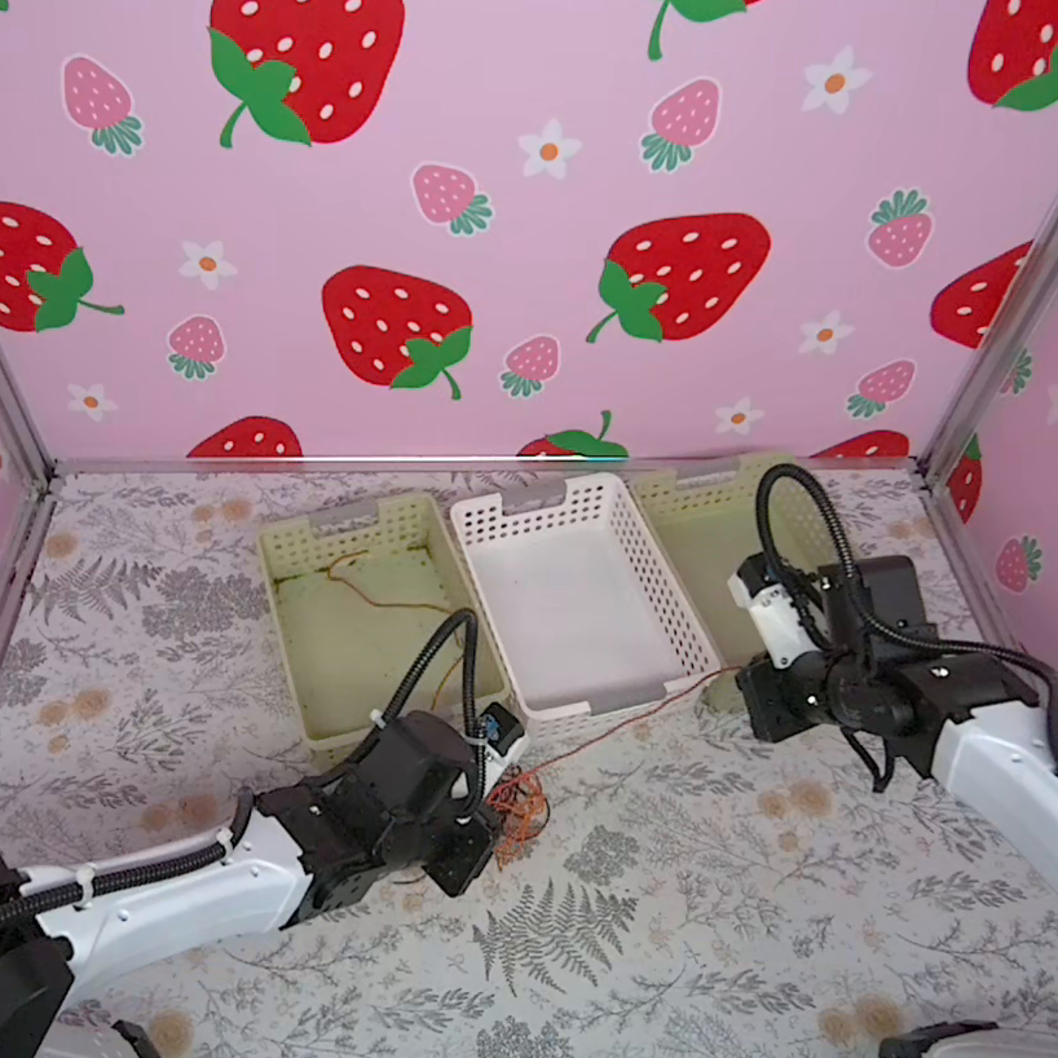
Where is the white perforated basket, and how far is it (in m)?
(574, 612), 1.066 m
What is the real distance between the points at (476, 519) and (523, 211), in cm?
34.2
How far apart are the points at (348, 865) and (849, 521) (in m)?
0.841
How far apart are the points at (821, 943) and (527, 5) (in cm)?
88.7
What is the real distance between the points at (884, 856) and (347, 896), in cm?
56.0
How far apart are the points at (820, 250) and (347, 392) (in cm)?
57.0
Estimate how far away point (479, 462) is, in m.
1.251
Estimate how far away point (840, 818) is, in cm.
93.4
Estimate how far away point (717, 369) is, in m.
1.169
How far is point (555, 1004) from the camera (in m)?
0.823
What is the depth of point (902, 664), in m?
0.651
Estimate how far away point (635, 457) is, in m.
1.286
